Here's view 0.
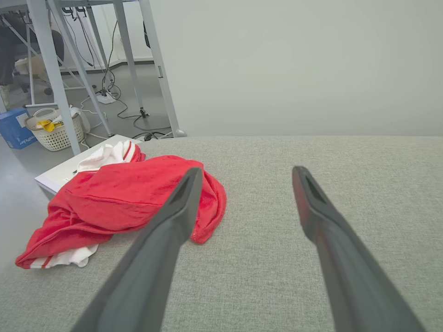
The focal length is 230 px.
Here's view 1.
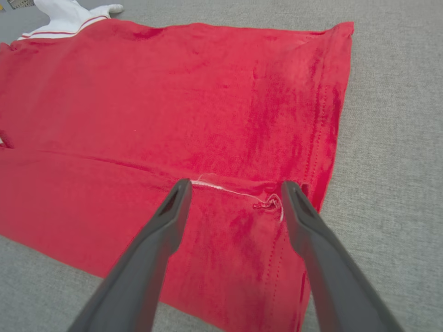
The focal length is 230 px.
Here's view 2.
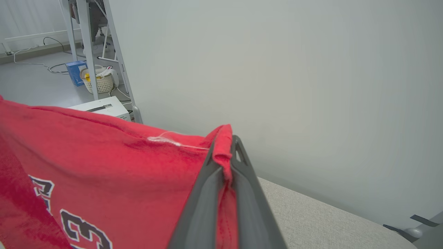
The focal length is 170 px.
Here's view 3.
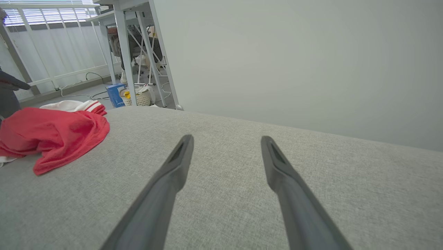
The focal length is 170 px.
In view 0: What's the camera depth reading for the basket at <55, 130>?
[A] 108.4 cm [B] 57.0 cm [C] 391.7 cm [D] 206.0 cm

[A]

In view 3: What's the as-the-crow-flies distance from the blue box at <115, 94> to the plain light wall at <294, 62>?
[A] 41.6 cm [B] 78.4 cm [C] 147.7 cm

[C]

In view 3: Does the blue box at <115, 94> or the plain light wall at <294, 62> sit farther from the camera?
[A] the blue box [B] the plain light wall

[A]

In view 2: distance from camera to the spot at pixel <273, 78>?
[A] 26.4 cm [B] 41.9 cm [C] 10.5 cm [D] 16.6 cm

[B]

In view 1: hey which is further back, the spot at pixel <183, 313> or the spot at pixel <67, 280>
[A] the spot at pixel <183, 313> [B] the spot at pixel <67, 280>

[B]

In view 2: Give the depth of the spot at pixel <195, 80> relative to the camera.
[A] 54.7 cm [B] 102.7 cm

[A]

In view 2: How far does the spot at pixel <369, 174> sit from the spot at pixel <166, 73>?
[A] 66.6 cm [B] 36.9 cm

[A]

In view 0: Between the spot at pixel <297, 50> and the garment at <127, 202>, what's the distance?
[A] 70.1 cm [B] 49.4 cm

[B]

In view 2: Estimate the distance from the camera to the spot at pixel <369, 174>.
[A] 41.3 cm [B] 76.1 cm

[A]

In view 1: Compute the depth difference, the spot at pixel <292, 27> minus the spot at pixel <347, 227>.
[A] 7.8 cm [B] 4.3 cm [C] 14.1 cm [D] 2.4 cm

[A]

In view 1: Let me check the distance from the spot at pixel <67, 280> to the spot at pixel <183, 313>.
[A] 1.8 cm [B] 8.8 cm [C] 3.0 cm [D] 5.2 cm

[B]

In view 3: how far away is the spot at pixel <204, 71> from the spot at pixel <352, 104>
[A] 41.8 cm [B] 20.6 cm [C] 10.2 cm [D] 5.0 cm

[A]

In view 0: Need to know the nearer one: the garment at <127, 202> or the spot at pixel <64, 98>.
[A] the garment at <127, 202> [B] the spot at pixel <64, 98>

[A]

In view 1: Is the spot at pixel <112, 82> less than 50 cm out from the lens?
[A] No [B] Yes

[B]

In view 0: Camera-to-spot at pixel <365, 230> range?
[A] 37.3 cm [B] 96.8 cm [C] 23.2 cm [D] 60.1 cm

[C]

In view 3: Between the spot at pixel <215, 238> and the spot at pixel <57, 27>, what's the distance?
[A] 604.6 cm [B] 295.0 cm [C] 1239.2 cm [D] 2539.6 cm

[B]

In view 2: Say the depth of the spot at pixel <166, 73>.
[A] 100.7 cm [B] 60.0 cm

[B]

